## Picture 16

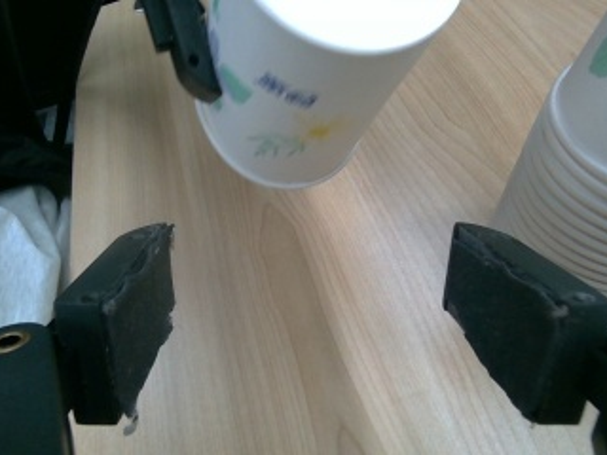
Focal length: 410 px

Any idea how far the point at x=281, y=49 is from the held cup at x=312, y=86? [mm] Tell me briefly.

My estimate is 12 mm.

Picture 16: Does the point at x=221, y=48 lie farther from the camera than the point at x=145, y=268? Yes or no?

yes

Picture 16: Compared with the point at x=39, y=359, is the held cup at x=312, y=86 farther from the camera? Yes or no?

yes

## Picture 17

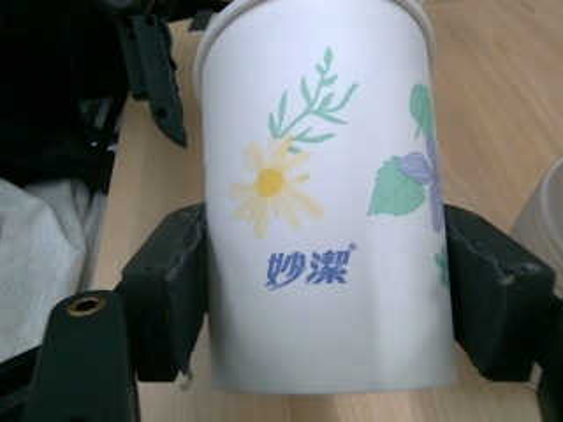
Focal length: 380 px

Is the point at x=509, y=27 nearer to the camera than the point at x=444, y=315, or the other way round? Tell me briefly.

The point at x=444, y=315 is in front.

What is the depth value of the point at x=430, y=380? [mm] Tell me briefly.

That's 74 mm.

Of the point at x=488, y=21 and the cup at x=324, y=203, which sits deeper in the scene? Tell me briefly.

The point at x=488, y=21, by depth.

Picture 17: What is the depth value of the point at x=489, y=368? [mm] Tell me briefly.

73 mm or so.

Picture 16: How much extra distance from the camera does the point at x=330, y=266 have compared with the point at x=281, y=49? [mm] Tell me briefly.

by 126 mm

